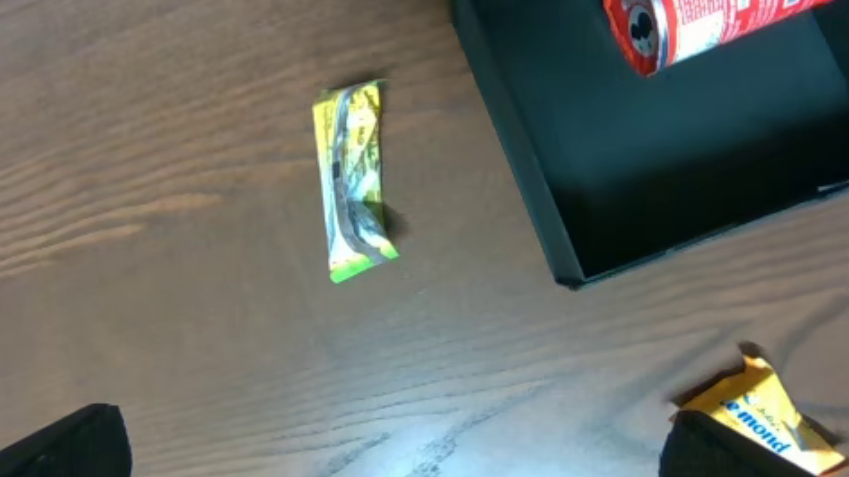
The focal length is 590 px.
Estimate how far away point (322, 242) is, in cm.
38.4
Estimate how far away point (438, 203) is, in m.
0.373
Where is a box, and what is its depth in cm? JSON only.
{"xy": [663, 158], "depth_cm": 34.9}
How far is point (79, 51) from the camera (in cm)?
42.4
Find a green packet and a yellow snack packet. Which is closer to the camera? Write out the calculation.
Green packet: at (347, 108), depth: about 35.3 cm
Yellow snack packet: at (747, 402), depth: about 31.5 cm
Depths: 31.5 < 35.3
Closer: yellow snack packet
